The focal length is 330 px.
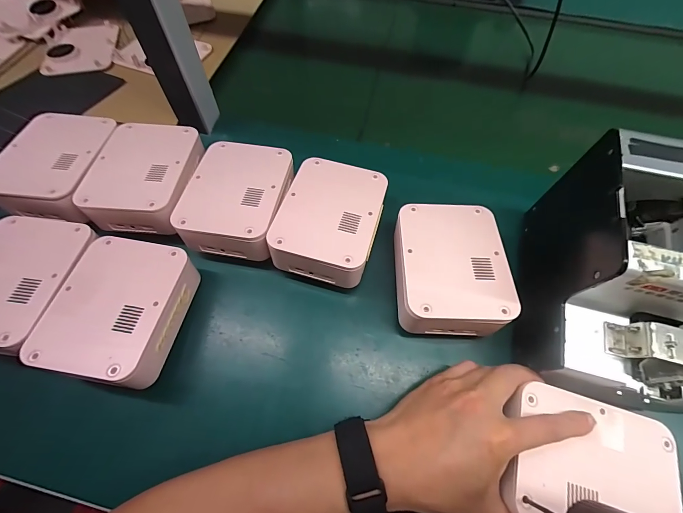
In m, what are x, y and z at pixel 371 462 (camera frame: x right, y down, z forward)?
(0.021, 0.142, 0.226)

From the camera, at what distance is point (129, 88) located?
0.463 m

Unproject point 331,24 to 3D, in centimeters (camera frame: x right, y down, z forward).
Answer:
(-2.5, -58.6, 82.5)

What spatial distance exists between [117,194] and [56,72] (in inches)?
12.11

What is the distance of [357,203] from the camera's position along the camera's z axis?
0.335 meters

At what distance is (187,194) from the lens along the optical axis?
337 millimetres

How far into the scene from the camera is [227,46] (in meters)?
0.529

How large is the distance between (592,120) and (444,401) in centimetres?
47.0

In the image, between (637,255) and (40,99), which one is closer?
(637,255)

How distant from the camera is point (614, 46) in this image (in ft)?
1.980

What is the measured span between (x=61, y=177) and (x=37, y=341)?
0.164 metres

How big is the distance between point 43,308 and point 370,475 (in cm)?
30.4

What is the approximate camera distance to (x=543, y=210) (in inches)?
13.49

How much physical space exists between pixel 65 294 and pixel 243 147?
22.3 cm

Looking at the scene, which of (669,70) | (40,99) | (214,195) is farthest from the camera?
(669,70)

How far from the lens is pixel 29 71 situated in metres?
0.480

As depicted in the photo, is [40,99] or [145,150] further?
[40,99]

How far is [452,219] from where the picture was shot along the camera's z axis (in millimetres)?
334

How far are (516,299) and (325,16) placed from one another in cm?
84.2

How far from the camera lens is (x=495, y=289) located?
29.1 centimetres

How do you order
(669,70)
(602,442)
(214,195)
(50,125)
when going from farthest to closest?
(669,70), (50,125), (214,195), (602,442)

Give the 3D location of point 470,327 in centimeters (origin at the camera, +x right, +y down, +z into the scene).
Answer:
(12.1, 6.6, 30.6)

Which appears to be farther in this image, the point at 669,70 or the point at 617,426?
the point at 669,70
